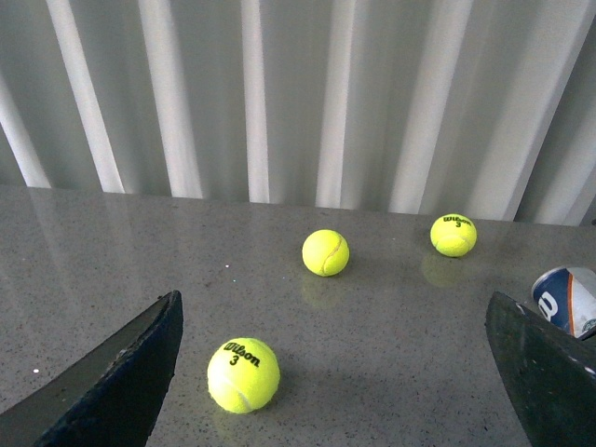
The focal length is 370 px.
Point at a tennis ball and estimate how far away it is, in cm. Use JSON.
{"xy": [243, 370], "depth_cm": 33.0}
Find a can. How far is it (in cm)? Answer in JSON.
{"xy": [563, 293], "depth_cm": 42.8}
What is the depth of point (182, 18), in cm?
55.5
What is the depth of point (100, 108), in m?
0.631
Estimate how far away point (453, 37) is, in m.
0.544
